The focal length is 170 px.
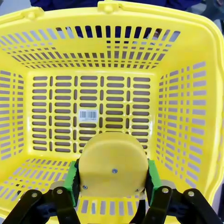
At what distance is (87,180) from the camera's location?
12.2 cm

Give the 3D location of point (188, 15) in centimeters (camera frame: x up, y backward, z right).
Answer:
(10.7, -15.1, 8.4)

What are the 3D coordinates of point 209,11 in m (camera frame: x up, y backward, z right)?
(0.696, -0.873, 0.669)

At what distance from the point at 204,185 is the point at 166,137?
0.125m

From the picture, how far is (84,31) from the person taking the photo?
0.189m

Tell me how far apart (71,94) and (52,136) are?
0.100 metres

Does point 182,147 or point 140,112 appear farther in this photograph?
point 140,112

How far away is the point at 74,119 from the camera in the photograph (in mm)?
344

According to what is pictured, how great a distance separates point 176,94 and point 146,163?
0.170 metres

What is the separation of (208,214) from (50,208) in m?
0.094

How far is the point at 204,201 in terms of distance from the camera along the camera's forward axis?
0.273ft

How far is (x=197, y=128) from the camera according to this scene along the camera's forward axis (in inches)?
7.77

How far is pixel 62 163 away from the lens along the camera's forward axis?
323 millimetres

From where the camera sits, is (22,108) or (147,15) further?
(22,108)

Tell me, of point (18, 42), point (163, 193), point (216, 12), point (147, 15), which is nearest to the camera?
point (163, 193)

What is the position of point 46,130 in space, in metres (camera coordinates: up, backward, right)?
(-0.039, -0.346, -0.143)

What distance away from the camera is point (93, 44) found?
226 millimetres

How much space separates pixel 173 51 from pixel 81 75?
0.620 ft

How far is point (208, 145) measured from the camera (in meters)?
0.172

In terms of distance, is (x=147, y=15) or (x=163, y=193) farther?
(x=147, y=15)

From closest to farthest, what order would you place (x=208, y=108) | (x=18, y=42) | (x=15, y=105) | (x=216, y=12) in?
(x=208, y=108)
(x=18, y=42)
(x=15, y=105)
(x=216, y=12)

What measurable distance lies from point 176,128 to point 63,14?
221mm

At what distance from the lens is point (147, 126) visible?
1.127 feet
